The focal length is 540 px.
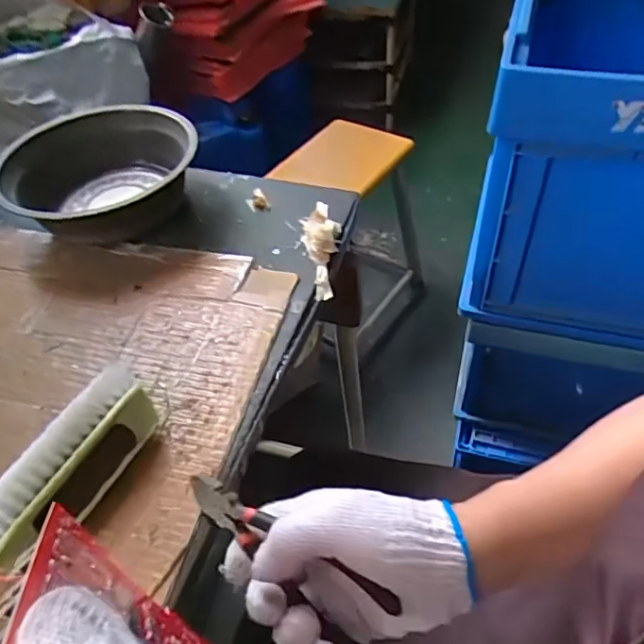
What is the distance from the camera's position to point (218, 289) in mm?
476

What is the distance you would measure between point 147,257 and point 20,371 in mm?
146

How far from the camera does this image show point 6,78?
0.94 metres

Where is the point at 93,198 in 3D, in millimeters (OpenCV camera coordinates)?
(-237, -128, 569)

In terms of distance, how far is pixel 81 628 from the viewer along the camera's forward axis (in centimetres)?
12.1

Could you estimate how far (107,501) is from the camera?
1.163 feet

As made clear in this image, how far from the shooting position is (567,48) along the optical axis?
69.0cm

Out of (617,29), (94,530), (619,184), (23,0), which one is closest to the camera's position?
(94,530)

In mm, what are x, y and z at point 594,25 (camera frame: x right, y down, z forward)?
(350, -379, 679)

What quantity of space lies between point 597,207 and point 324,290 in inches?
11.17

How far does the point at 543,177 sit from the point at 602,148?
0.180 feet

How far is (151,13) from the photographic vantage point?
1.08 meters

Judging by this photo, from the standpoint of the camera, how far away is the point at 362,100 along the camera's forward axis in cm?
196.2

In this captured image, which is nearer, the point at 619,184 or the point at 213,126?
the point at 619,184

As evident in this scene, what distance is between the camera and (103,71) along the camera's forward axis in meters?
0.98

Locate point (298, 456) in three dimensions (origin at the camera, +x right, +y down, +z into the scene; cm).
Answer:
(-4.5, 26.5, 105.9)

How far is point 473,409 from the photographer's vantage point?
2.781 ft

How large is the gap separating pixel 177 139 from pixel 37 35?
0.70 m

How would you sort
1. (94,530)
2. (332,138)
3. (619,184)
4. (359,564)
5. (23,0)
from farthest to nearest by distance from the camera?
(332,138) > (23,0) > (619,184) > (94,530) > (359,564)

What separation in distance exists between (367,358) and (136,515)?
3.494 feet

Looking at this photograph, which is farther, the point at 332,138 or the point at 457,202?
the point at 457,202

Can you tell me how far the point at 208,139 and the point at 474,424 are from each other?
1120mm

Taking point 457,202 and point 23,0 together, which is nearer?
point 23,0
